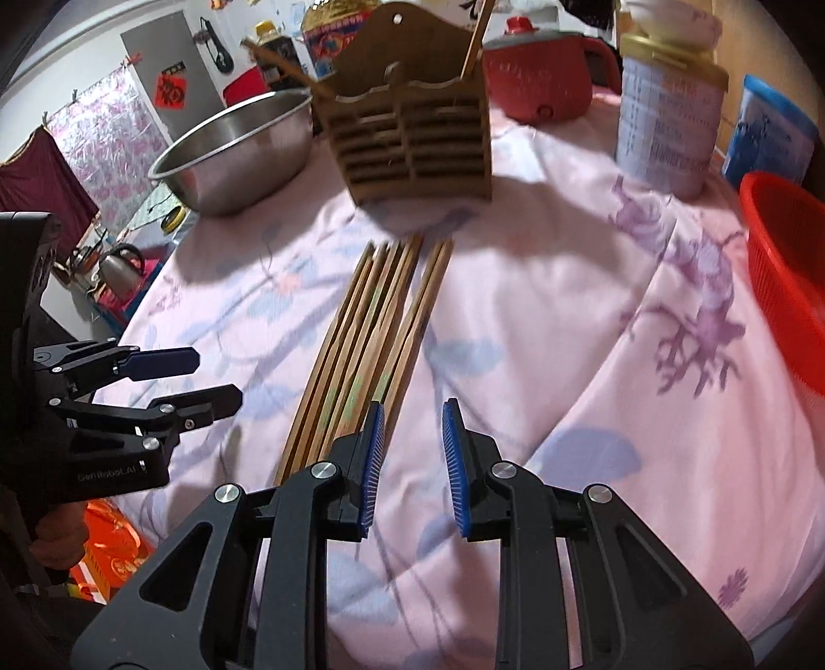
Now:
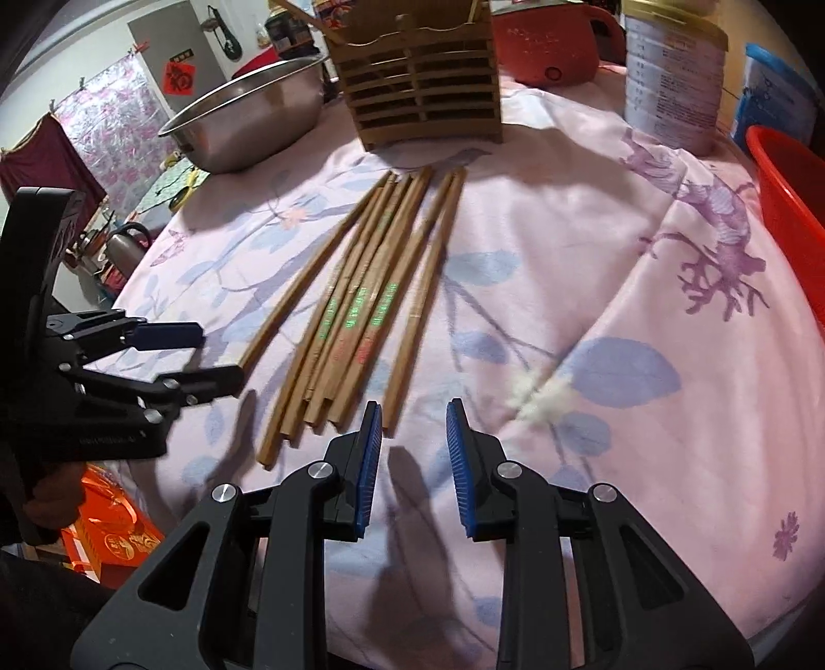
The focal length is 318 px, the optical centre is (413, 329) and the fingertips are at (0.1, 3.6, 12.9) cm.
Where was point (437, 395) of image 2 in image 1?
[426, 480]
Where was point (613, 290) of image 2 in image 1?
[589, 377]
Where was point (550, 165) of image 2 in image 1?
[538, 230]
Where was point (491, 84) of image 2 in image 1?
[482, 141]
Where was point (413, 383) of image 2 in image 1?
[404, 469]
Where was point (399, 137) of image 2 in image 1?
[389, 194]
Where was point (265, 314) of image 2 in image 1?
[268, 392]
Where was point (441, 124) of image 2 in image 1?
[431, 183]
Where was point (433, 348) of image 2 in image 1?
[422, 439]
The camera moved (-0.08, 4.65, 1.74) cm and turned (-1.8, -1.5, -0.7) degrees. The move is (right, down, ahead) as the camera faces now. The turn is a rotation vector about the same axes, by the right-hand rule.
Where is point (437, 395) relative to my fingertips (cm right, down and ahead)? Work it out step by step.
In image 1: (426, 480)
Lens distortion: too large to triangulate
Estimated depth: about 14.0 cm
Right of the camera = (x - centre x) * depth / focal length = (437 - 413) * 14.0 / 318 = 1.1 cm
Down from the camera = (y - centre y) * depth / focal length = (395 - 329) * 14.0 / 318 = 2.9 cm
From the fingertips = (right, down, depth) - fingertips = (1.1, 2.9, 14.0) - (0.1, 3.6, 12.9) = (1.0, -0.7, 1.1) cm
Is that point where the fingertips would close? maybe
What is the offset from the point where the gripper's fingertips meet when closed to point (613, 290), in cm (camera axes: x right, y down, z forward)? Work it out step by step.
In image 1: (589, 377)
Lens distortion: too large to triangulate
Estimated depth: about 14.7 cm
Right of the camera: about 10.9 cm
Down from the camera: about -2.1 cm
From the fingertips = (right, down, depth) - fingertips = (10.9, -2.1, 14.7) - (0.1, 3.6, 12.9) = (10.8, -5.7, 1.8) cm
Is that point where the fingertips would close? no
